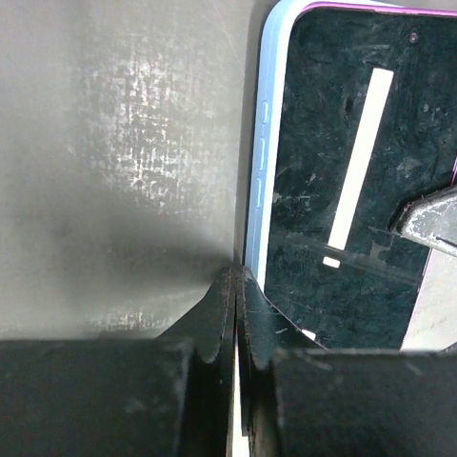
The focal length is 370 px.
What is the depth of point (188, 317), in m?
0.093
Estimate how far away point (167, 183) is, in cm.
11.9
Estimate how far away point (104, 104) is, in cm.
9.9
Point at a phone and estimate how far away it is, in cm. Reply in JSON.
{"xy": [367, 89], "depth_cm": 13.0}
